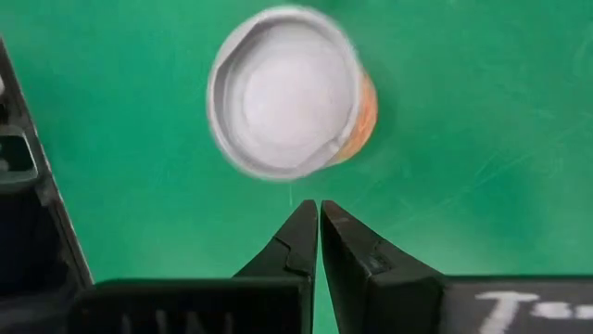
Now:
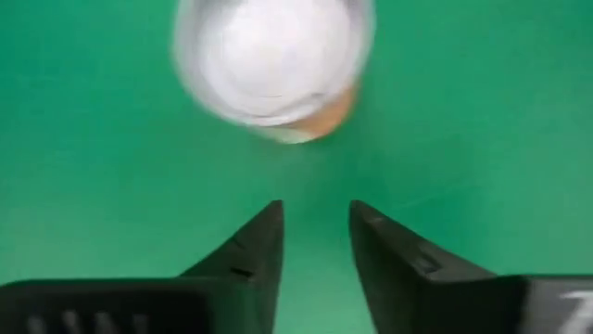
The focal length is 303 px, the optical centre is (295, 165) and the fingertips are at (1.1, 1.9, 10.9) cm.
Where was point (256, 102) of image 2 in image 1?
[286, 154]
